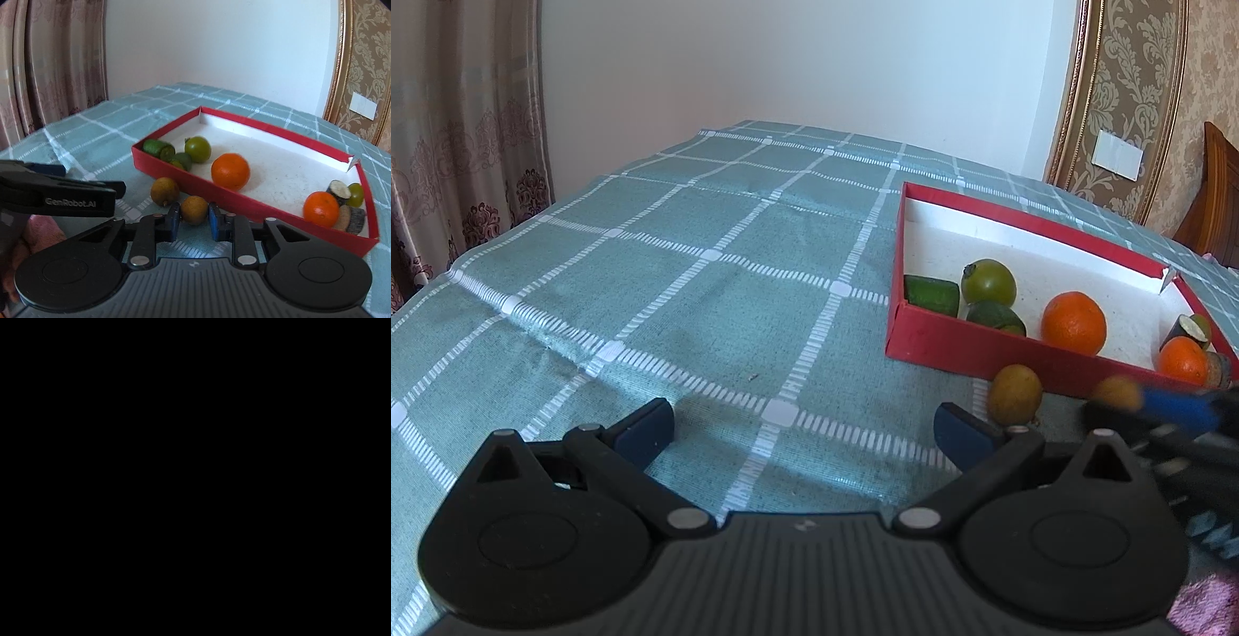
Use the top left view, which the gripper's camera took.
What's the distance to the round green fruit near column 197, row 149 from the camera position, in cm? 23.3
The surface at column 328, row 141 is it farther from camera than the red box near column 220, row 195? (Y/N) Y
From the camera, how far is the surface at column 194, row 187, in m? 0.188
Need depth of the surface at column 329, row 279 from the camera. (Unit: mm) 37
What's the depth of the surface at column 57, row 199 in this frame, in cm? 8.7
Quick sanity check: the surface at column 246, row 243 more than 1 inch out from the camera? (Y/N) Y
